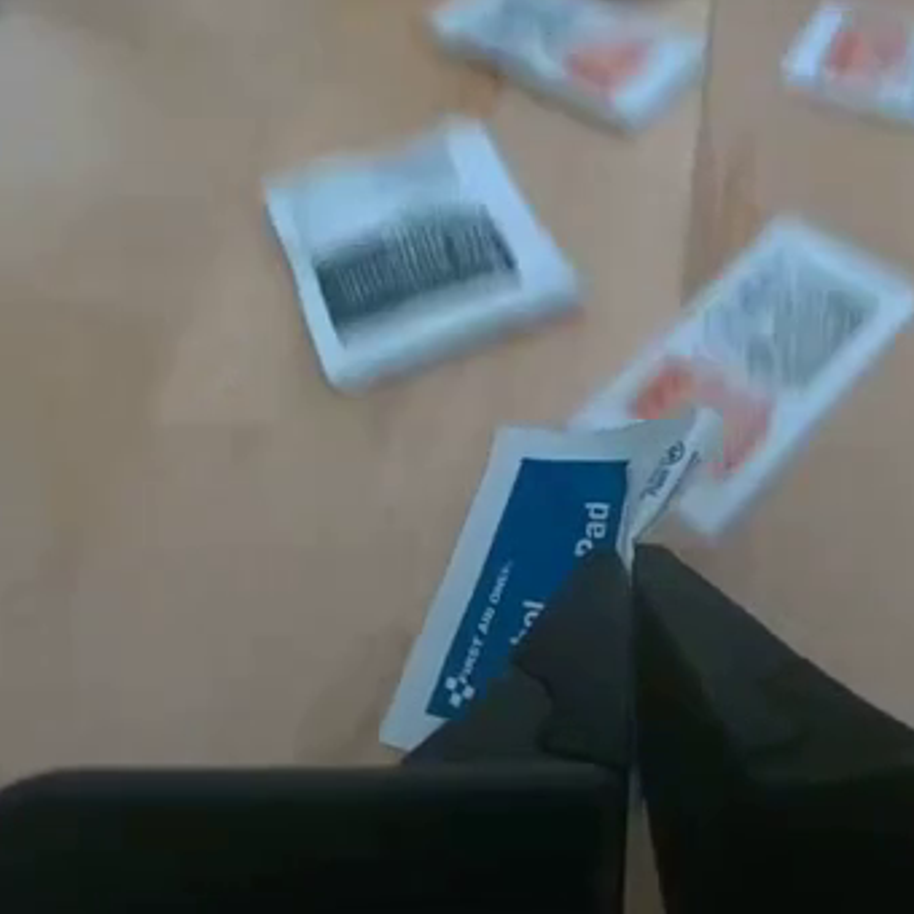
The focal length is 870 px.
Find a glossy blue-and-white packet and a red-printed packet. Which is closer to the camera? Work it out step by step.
Glossy blue-and-white packet: pixel (509, 592), depth: about 13.1 cm
Red-printed packet: pixel (770, 350), depth: about 15.3 cm
Depths: 13.1 < 15.3
Closer to the camera: glossy blue-and-white packet
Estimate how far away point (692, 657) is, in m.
0.075
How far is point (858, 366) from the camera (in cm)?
15.0
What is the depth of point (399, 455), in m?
0.146
